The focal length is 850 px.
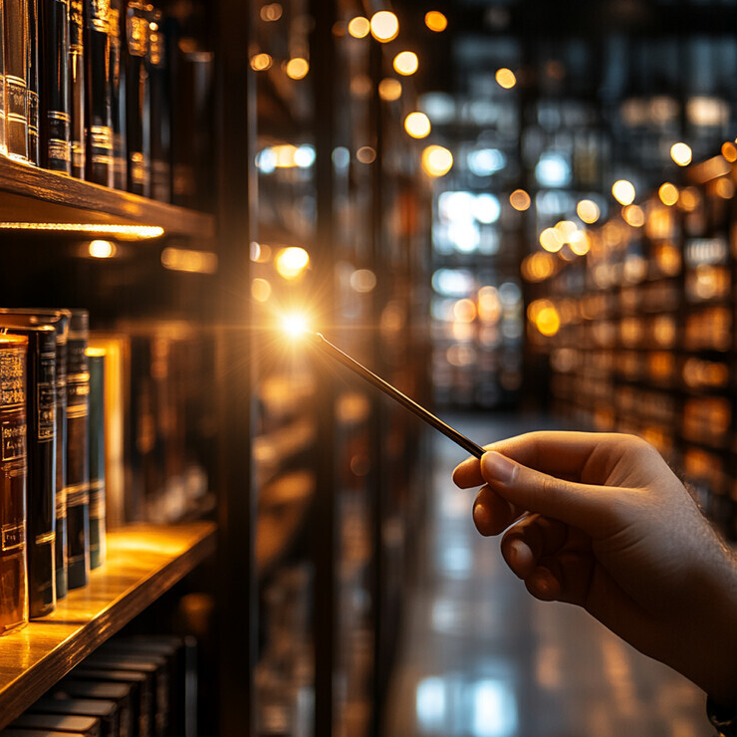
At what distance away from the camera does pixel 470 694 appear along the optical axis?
12.0 ft

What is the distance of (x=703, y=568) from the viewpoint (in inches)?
42.2

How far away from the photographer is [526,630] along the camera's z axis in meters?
4.53

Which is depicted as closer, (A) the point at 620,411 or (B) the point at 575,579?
(B) the point at 575,579

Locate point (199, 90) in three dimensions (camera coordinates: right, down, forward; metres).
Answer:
(-0.25, -0.41, 1.26)

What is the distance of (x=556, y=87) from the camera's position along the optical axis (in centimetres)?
1347

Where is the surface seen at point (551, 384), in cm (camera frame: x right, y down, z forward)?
(336, 30, 1562)

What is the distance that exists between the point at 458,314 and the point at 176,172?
14642 mm

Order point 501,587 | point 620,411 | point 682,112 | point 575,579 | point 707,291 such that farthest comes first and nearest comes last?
point 682,112, point 620,411, point 707,291, point 501,587, point 575,579

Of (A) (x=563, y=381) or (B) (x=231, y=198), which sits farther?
(A) (x=563, y=381)

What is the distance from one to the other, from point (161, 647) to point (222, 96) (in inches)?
32.5

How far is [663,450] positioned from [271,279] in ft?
22.6

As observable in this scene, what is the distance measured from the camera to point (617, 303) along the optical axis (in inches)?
429

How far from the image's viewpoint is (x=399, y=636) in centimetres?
431

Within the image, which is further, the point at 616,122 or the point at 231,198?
the point at 616,122

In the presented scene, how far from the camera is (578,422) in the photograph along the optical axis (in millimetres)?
13371

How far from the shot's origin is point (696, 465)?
7.35 metres

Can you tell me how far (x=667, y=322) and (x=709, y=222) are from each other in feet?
7.00

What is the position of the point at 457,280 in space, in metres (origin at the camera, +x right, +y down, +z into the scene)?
(1.65, -1.63, 15.71)

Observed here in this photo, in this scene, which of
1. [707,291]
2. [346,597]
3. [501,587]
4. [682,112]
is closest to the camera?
[346,597]

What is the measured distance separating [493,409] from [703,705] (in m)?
12.3

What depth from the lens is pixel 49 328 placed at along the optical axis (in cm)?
92

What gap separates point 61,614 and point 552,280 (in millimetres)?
15138
